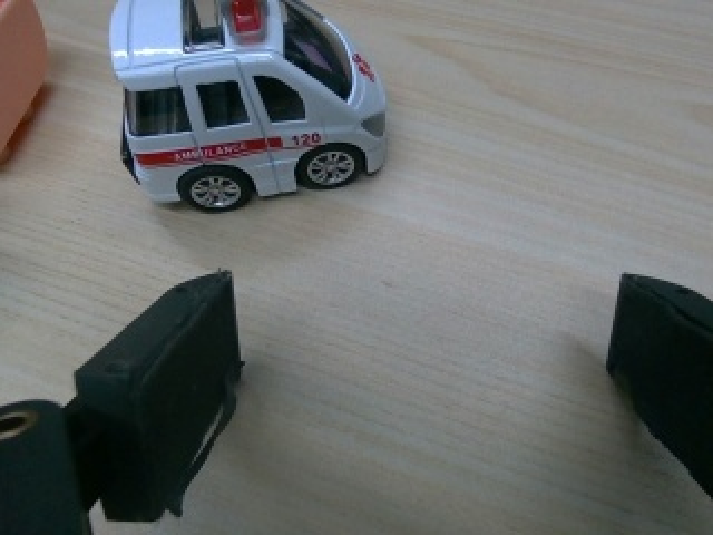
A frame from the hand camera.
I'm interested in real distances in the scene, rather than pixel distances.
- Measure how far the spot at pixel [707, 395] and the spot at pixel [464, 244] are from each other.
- That's roughly 6.2 cm.
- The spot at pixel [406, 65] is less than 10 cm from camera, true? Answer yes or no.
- no
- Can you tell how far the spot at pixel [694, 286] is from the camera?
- Approximately 10.8 cm.
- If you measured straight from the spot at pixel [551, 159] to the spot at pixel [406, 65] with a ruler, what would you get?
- roughly 5.4 cm
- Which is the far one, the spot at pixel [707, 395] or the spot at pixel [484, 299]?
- I think the spot at pixel [484, 299].
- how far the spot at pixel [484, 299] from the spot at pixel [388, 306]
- 2.2 cm or so.
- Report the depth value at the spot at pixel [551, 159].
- Looks like 12.9 cm.
